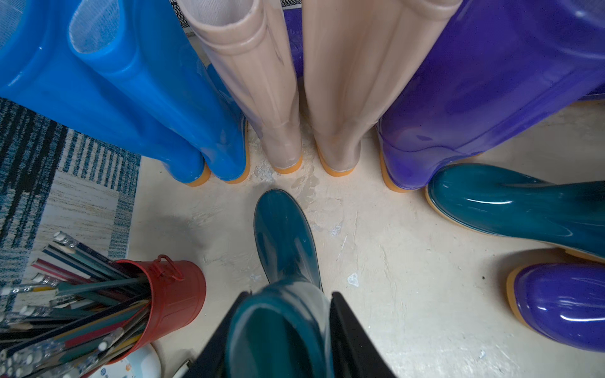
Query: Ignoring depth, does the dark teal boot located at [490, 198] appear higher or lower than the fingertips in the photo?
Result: The dark teal boot located at [490, 198] is higher in the photo.
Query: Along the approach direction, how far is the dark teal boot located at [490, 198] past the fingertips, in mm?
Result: The dark teal boot located at [490, 198] is 174 millimeters ahead.
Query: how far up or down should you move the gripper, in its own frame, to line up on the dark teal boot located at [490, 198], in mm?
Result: In the end effector's frame, the vertical correction needed to align with the dark teal boot located at [490, 198] is 53 millimeters down.
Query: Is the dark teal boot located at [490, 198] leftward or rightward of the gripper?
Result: Right, that's it.
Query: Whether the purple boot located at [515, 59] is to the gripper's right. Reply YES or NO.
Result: YES.
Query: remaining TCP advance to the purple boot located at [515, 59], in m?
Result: 0.076 meters forward.
